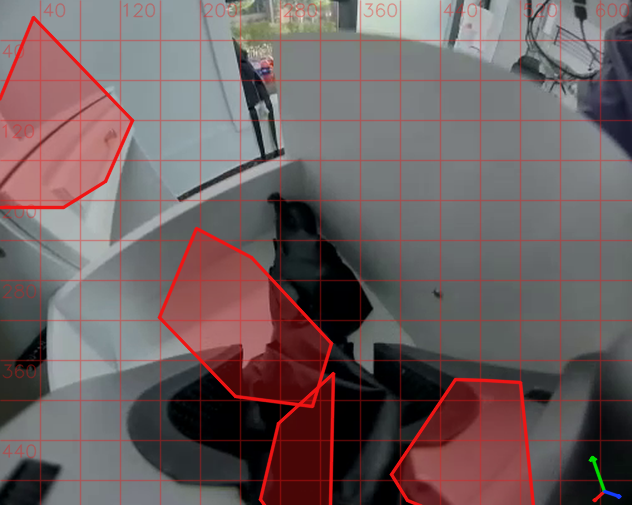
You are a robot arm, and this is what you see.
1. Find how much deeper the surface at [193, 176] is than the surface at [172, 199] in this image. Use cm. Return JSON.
{"value_cm": 20.4}
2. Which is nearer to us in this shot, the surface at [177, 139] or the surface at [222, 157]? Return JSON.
{"value": "surface at [177, 139]"}
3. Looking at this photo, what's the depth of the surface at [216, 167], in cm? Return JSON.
{"value_cm": 96.2}
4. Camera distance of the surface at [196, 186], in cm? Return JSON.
{"value_cm": 95.8}
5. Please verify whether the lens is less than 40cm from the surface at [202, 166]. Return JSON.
{"value": false}
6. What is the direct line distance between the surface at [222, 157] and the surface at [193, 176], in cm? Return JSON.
{"value_cm": 19.4}
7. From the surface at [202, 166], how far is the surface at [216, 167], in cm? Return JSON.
{"value_cm": 8.2}
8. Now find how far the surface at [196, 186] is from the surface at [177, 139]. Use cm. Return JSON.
{"value_cm": 29.2}
